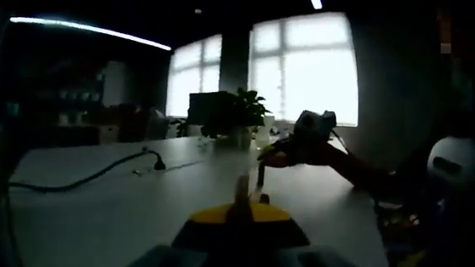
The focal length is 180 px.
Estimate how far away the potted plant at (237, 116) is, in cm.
116.2
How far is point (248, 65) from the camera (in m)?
3.00
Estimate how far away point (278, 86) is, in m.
2.77
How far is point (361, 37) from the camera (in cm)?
195.0
